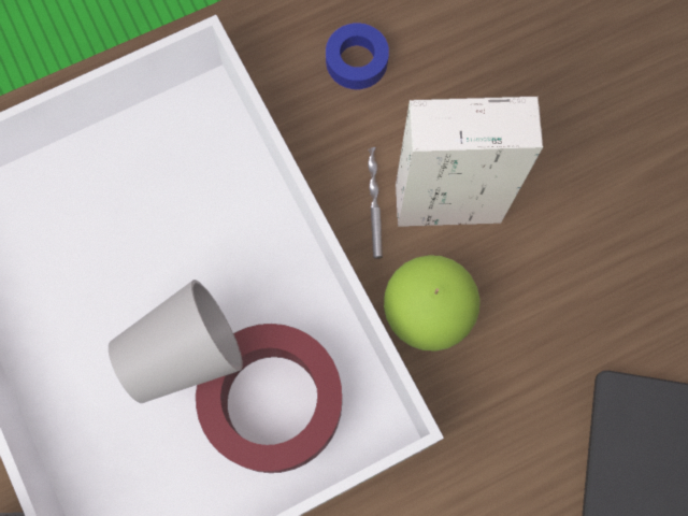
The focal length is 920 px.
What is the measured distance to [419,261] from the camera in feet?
2.429

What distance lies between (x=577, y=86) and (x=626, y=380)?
0.899 ft

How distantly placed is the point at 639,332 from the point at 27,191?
550mm

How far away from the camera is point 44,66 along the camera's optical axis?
1529 millimetres

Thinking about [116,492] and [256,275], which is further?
[256,275]

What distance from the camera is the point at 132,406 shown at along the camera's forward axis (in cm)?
76.6

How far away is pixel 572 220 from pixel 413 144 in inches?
9.26

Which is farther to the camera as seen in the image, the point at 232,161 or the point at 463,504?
the point at 232,161

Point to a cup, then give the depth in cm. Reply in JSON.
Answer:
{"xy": [175, 346], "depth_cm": 66.4}

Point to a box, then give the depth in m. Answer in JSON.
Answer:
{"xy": [466, 159], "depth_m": 0.659}

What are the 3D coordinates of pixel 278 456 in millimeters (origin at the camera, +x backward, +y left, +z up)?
(-708, 50, -153)

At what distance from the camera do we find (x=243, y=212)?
0.811 metres

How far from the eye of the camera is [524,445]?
0.761 meters

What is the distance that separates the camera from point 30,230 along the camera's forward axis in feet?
2.645

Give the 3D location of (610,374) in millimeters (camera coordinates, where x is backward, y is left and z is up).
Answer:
(-765, -222, -97)

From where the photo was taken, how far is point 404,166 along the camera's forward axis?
71.4cm

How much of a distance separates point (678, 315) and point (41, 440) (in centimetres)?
54.9

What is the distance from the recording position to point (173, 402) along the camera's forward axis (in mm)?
767
